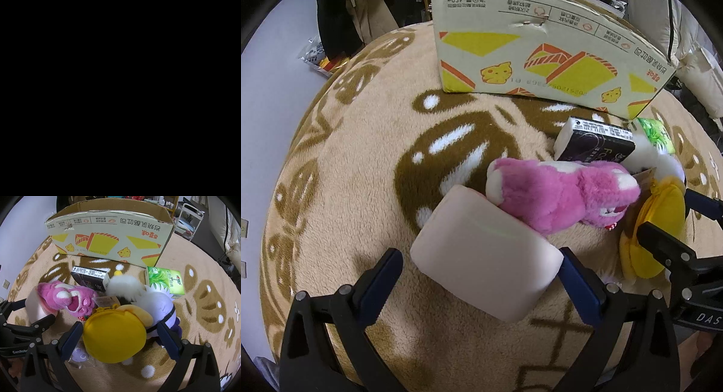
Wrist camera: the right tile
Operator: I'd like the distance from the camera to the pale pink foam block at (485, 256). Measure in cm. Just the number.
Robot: 8.6
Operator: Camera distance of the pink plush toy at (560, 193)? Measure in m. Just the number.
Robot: 0.092
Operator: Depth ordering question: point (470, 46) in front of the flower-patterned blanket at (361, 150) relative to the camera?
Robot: Yes
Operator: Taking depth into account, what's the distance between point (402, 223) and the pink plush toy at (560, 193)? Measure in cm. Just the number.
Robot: 11.2
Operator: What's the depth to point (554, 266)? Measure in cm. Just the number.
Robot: 8.7
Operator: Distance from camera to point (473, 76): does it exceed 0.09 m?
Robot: Yes
